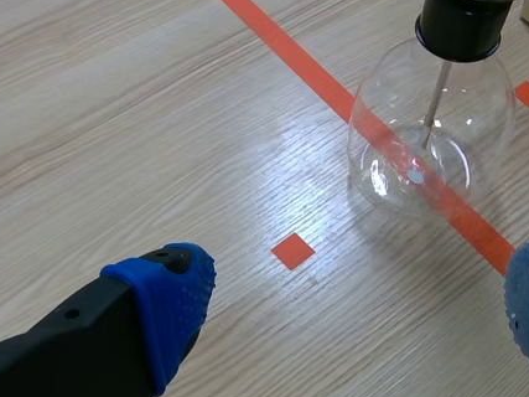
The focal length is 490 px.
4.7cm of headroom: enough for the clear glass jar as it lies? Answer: no
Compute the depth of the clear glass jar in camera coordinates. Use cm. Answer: Roughly 24.9cm from the viewpoint.
